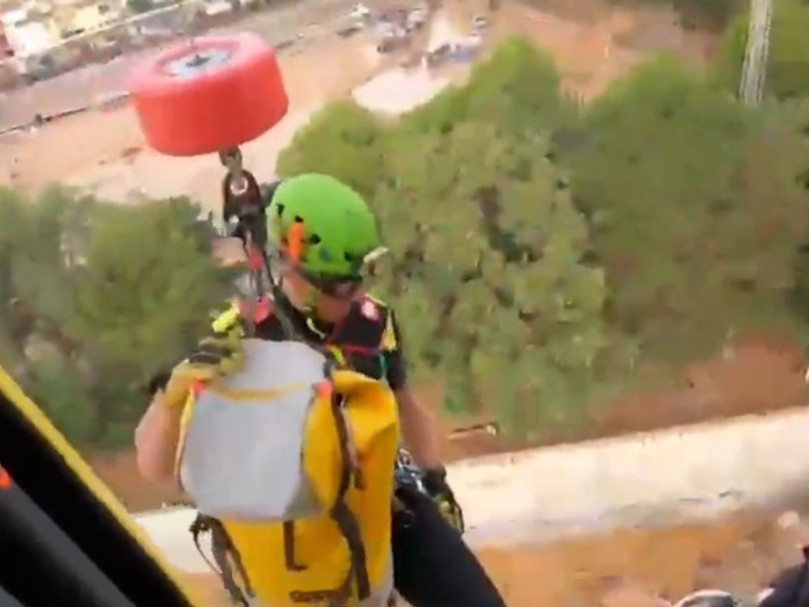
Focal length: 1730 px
The yellow and white backpack at pixel <295, 488> sits 3.4 m from the camera.
The photo places the green helmet at pixel <323, 227> at a depth of 3.6 m.
The yellow and white backpack at pixel <295, 488> and the green helmet at pixel <323, 227> are 0.5 m apart.
